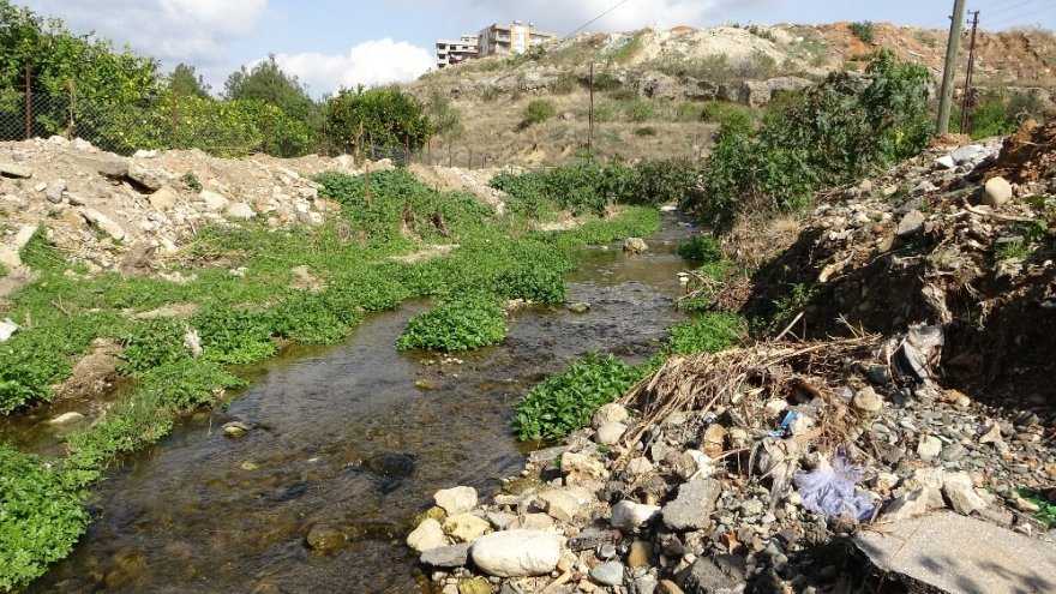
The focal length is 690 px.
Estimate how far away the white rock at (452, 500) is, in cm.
630.5
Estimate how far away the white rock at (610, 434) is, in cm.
726.6
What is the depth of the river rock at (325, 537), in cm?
580.9
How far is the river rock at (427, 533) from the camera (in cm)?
571.9
